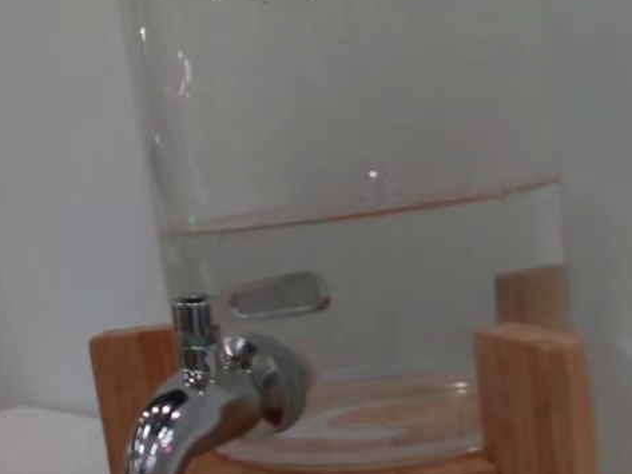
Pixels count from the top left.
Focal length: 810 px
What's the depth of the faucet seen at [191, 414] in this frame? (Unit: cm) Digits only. 22.6
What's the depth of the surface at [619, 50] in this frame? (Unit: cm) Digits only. 37.1
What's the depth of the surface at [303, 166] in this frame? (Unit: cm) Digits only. 25.0
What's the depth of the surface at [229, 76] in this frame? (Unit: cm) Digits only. 25.8
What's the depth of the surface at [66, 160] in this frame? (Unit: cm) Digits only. 65.8
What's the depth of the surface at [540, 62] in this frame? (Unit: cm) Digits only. 39.2
